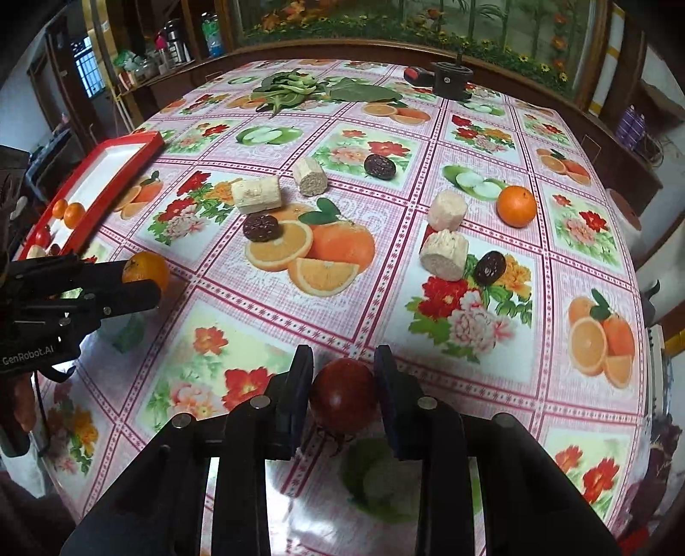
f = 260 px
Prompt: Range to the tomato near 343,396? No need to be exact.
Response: 98 mm.

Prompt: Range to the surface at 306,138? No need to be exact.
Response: 252 mm.

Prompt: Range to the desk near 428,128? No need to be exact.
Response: 266 mm.

